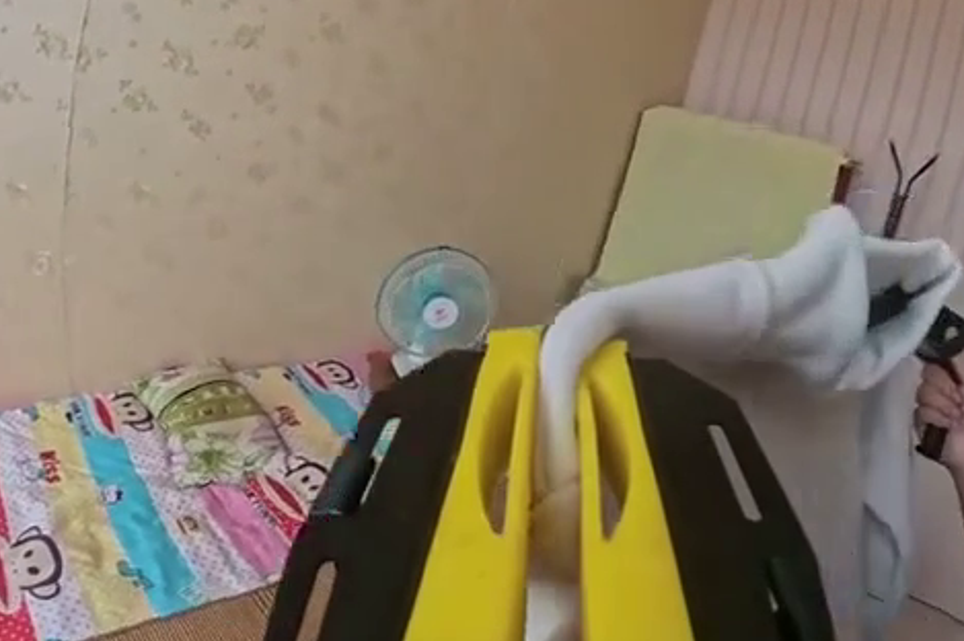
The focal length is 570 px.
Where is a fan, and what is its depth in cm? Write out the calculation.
Pixel: (434, 300)
Edges: (378, 323), (493, 284)
Size in the image = sqrt((493 - 378)^2 + (323 - 284)^2) = 121 px
Physical size ≈ 36.3 cm
Distance from the camera = focal length * physical size / size in the image = 570 * 36.3 / 121 = 171.0 cm
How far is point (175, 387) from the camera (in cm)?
125.9
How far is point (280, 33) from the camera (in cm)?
112.0
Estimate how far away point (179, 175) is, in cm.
111.8
